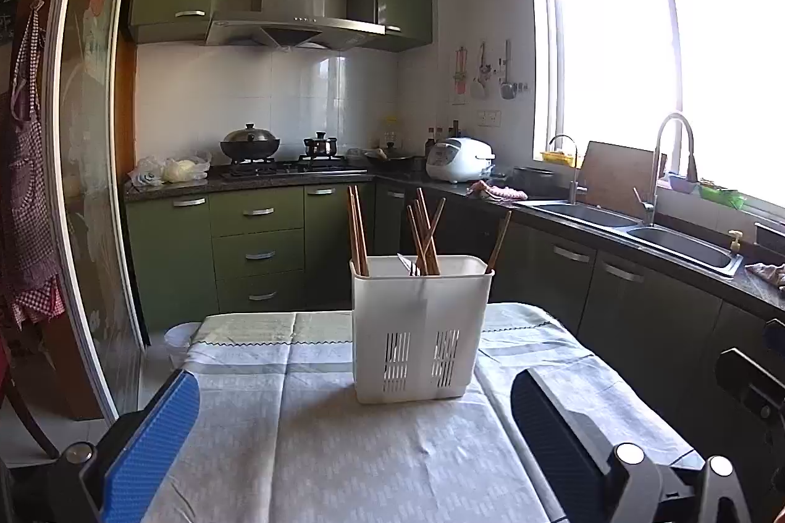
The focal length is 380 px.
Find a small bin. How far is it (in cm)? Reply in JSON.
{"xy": [417, 328], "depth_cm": 38.4}
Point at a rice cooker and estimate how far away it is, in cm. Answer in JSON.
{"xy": [457, 158], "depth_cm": 165.2}
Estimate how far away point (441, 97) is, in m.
2.138
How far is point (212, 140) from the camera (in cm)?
206.4
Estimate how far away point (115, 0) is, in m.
1.065
